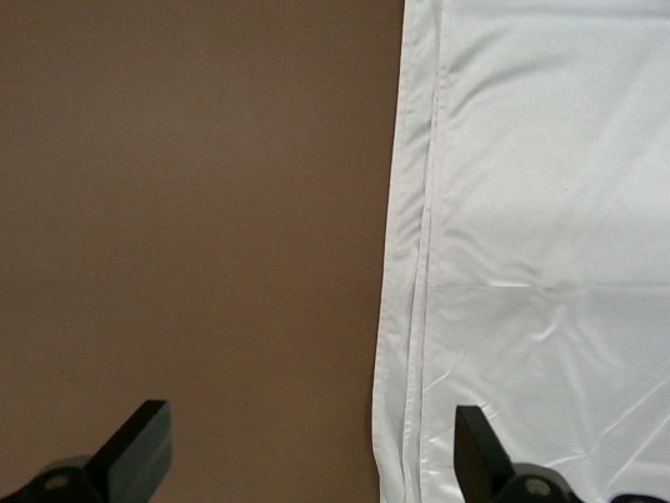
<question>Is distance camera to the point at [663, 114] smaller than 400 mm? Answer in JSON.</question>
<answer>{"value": false}</answer>
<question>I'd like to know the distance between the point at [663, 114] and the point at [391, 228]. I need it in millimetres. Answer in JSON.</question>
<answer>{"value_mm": 346}</answer>
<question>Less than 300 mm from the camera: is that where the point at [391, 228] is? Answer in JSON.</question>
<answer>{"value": false}</answer>
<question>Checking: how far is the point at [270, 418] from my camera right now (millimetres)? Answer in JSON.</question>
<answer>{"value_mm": 639}</answer>
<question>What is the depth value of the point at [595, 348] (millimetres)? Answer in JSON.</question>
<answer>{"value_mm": 608}</answer>
